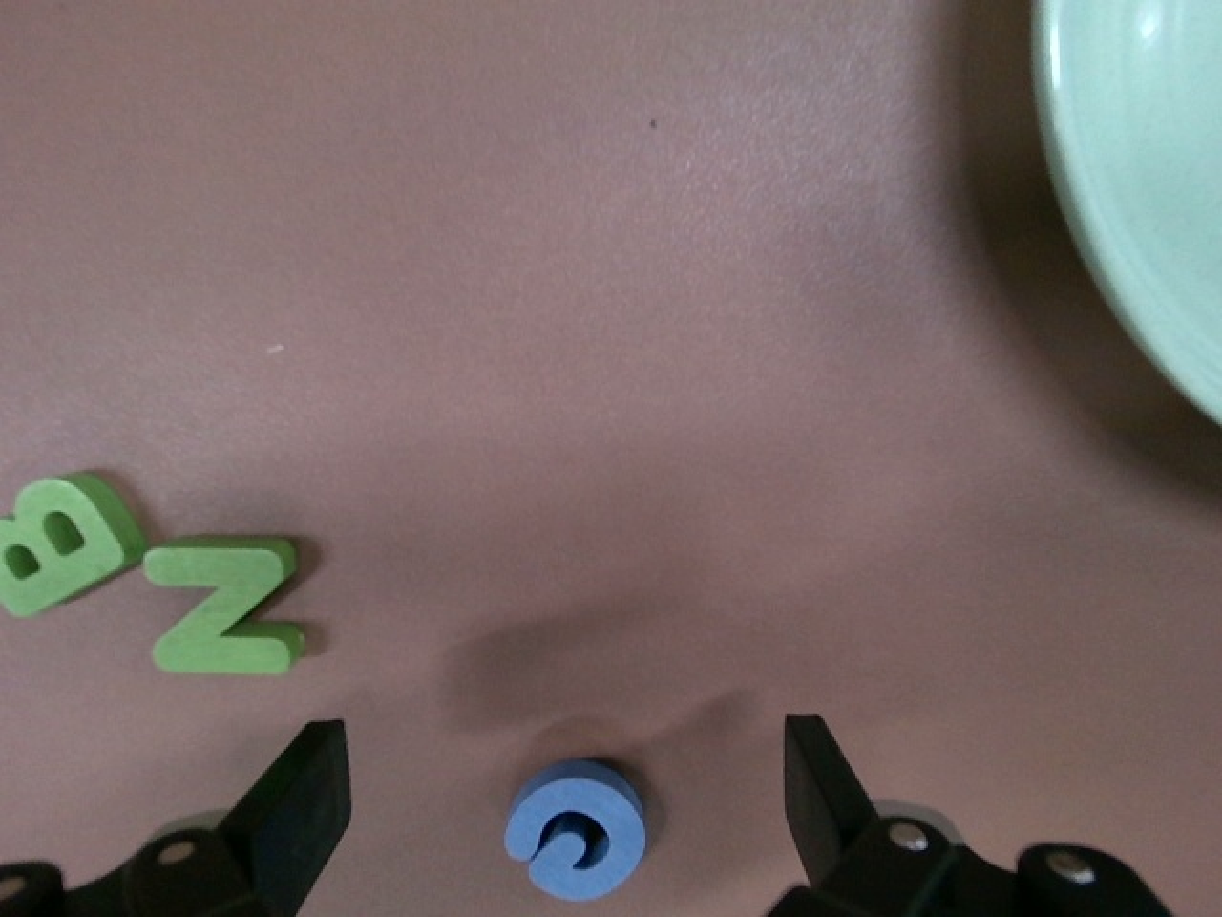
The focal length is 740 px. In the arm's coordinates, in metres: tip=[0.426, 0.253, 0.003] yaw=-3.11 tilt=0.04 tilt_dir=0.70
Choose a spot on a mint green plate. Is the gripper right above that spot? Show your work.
Mint green plate: pixel (1127, 67)
Going straight down, the gripper lands at: (570, 710)
Error right in the picture: about 0.113 m
Error up in the picture: about 0.137 m
Picture right, in the arm's axes = (cos(yaw), sin(yaw)) = (cos(-3.11), sin(-3.11)) = (-1.000, -0.032)
Picture up, in the arm's axes = (-sin(yaw), cos(yaw)) = (0.032, -1.000)
Move = error right * picture right + error up * picture up = 0.113 * (-1.000, -0.032) + 0.137 * (0.032, -1.000) = (-0.109, -0.141) m
Target = tip + move = (0.426, 0.253) + (-0.109, -0.141) = (0.317, 0.112) m
Distance to move = sqrt((-0.109)^2 + (-0.141)^2) = 0.178 m
Lined up (within 0.02 m)? 0.178 >= 0.02, so no
